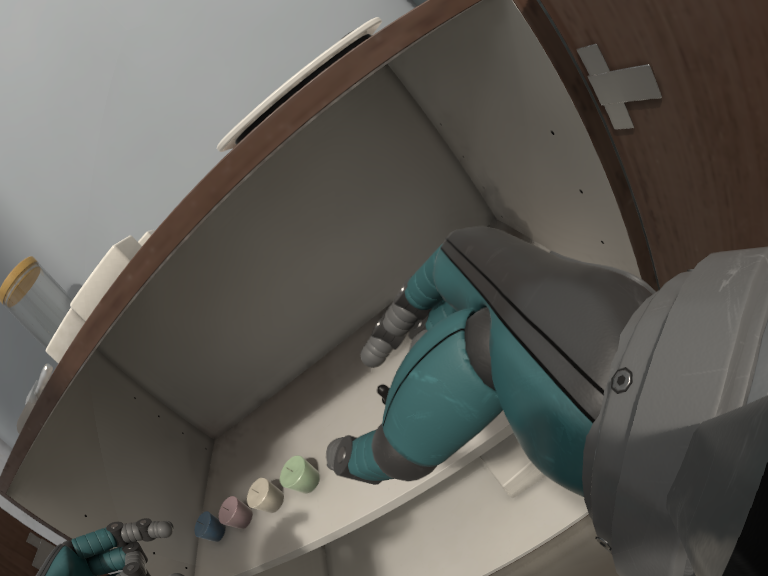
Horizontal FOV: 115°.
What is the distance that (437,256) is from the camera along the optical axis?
0.442ft

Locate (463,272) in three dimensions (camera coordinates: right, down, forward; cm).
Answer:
(2.3, -0.5, 11.0)

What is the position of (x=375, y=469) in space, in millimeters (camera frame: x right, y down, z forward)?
(-3, 59, 114)

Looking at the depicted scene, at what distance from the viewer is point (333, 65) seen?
0.630 feet

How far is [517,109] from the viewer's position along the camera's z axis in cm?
30.7

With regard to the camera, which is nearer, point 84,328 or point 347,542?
point 84,328

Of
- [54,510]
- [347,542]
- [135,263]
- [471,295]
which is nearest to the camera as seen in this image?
[471,295]

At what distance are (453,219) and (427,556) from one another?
2.154 feet

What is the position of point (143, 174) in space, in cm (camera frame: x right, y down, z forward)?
(-40.6, -19.1, 53.5)

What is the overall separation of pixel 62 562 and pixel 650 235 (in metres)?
0.50

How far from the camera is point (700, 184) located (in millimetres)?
178

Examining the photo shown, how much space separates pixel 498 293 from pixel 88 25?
2.493ft

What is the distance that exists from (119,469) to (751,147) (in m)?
0.84

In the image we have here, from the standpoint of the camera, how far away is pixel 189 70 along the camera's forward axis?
48.4 cm

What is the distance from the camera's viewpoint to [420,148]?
23.35 inches

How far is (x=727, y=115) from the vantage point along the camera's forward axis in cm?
13.1

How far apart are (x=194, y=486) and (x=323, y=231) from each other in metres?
0.56

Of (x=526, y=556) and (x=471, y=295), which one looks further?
(x=526, y=556)

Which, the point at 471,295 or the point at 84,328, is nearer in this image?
the point at 471,295

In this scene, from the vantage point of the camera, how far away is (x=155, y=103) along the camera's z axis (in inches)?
19.38

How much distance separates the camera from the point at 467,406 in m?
0.09

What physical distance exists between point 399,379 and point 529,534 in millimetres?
653

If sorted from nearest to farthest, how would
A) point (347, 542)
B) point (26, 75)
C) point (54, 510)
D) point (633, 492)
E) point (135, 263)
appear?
point (633, 492) → point (135, 263) → point (54, 510) → point (26, 75) → point (347, 542)
